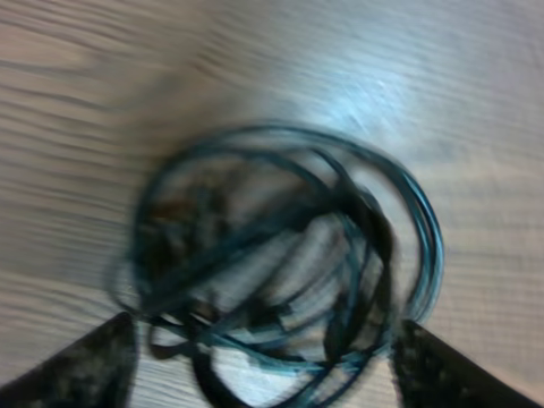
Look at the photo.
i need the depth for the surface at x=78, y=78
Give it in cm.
17.4 centimeters
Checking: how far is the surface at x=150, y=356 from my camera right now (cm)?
21.4 centimeters
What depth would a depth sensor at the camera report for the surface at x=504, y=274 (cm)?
21.0 centimeters
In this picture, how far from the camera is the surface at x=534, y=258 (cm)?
20.8 centimeters
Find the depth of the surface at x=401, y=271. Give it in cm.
20.6 centimeters
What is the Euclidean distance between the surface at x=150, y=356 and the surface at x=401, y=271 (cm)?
15.3 centimeters
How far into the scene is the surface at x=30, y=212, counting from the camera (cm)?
18.9 centimeters
